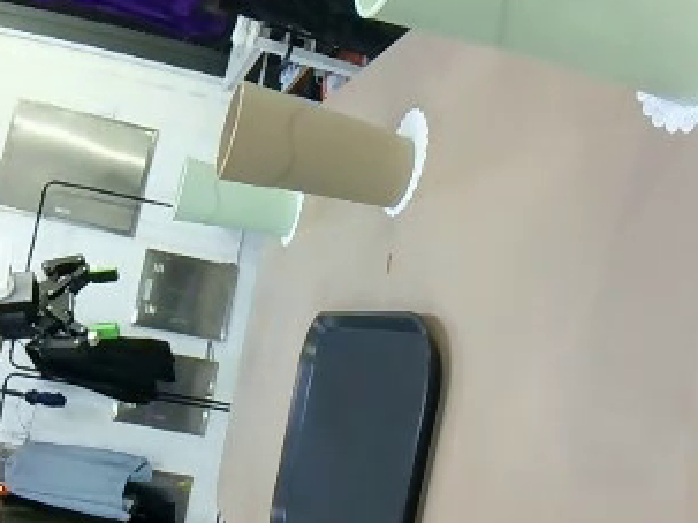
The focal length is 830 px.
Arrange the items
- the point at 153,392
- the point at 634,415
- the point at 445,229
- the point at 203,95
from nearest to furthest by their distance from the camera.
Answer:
the point at 634,415 < the point at 445,229 < the point at 153,392 < the point at 203,95

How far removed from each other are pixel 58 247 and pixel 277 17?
2.321 m

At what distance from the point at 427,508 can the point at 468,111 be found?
0.948 feet

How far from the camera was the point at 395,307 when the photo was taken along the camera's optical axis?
681 millimetres

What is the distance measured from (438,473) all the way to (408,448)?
4.9 centimetres

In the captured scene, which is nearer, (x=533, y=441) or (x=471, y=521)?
(x=533, y=441)

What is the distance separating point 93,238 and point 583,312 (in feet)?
13.814

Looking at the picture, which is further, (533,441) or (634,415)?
(533,441)

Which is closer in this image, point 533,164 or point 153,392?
point 533,164

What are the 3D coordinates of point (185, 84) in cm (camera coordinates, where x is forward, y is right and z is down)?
(455.7, -90.6, -100.3)

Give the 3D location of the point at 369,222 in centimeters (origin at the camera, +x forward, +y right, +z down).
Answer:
(79.3, 2.0, -3.7)

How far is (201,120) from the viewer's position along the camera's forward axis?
178.94 inches

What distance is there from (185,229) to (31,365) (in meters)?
1.099

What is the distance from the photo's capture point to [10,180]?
14.023 ft

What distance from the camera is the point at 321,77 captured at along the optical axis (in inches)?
143.96

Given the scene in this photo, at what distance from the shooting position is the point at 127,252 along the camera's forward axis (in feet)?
14.378

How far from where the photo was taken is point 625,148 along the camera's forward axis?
412 millimetres

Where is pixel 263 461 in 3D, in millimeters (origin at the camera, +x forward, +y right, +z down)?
(981, -102, 241)

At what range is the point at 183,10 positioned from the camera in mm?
2563

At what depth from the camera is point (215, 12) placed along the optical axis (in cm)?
258.3

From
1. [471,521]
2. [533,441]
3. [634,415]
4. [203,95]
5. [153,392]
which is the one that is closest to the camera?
[634,415]

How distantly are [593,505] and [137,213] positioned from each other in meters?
4.245

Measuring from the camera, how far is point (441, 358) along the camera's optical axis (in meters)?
0.569
